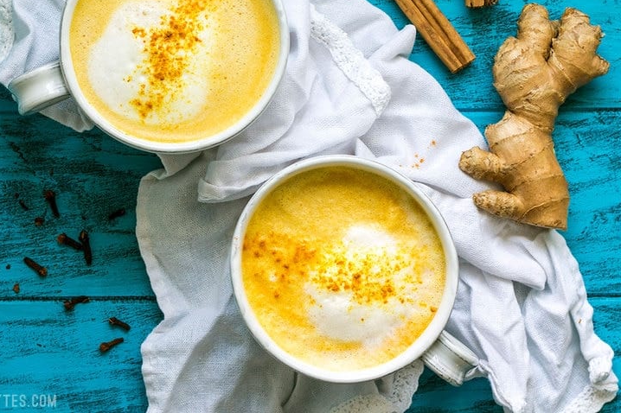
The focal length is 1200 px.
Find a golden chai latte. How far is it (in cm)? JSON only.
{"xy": [175, 41], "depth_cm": 52.4}
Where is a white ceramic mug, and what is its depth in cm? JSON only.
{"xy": [68, 85], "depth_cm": 51.9}
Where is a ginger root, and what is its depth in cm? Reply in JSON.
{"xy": [534, 115], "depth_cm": 57.2}
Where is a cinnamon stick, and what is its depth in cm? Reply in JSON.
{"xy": [425, 15], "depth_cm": 58.8}
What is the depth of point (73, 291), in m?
0.594
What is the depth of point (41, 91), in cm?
51.2
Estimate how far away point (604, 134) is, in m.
0.595
